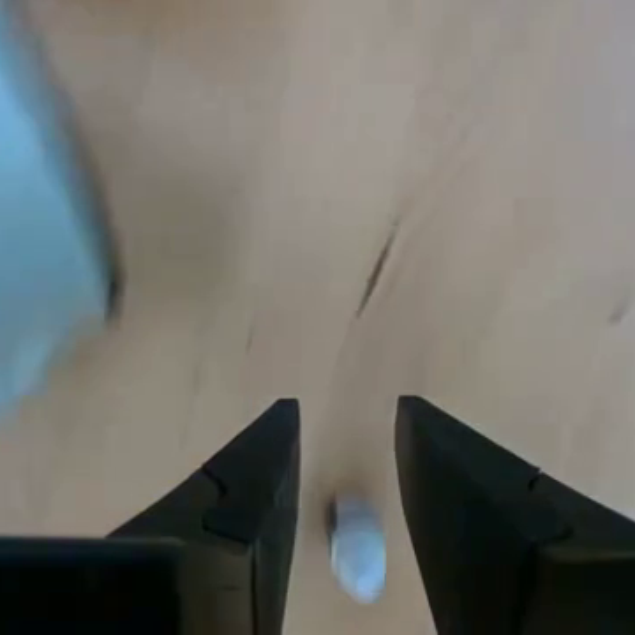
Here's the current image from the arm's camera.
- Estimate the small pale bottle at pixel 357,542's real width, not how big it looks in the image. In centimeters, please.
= 2.2
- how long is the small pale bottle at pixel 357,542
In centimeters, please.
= 4.3
